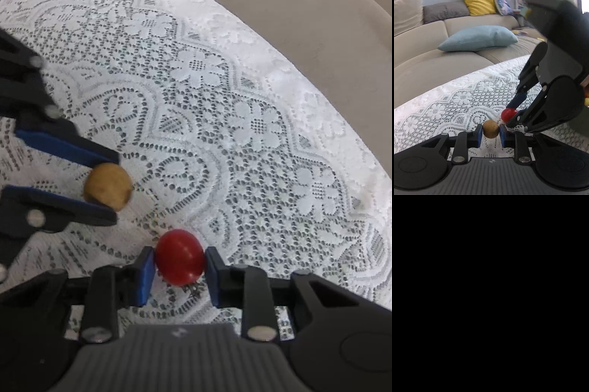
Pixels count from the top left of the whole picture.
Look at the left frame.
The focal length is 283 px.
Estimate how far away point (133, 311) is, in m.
0.15
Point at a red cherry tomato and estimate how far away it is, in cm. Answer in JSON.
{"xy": [180, 261], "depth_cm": 13.7}
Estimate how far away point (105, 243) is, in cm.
16.5
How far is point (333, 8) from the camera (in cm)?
36.5
